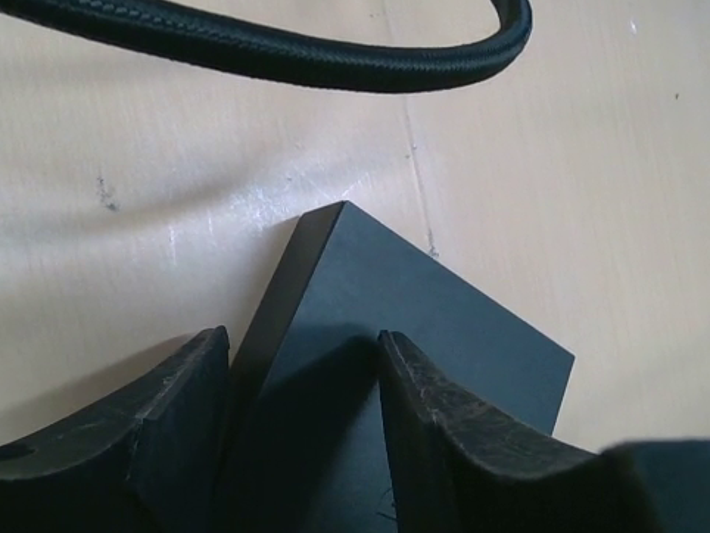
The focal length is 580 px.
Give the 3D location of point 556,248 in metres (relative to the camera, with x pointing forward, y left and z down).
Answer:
(0.225, -0.077, -0.007)

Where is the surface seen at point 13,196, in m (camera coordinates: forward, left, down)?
(0.129, 0.079, -0.016)

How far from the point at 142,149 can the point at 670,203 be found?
0.764 feet

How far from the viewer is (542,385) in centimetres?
18.0

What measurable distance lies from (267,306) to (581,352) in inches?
5.39

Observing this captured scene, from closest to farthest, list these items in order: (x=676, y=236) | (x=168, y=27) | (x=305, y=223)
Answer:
(x=168, y=27), (x=305, y=223), (x=676, y=236)

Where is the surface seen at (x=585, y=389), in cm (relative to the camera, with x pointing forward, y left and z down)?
(22.8, -9.0, 4.8)

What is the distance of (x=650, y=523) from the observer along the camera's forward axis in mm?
33

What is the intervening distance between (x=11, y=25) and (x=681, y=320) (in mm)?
277

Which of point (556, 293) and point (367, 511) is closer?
point (367, 511)

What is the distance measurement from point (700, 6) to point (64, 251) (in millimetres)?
313

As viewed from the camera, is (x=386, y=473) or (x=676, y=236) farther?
(x=676, y=236)

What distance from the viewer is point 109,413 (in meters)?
0.088

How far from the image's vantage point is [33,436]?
7.9 cm

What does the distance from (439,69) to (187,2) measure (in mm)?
97

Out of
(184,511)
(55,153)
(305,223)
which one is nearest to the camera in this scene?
(184,511)

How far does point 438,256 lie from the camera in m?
0.193

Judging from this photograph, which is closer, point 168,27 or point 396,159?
point 168,27

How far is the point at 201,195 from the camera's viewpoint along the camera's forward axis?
0.499 feet

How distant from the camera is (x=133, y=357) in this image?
0.140 metres

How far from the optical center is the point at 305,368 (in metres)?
0.136

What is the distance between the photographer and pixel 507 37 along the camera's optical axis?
10.6 centimetres

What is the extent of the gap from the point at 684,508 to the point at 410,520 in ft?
0.237
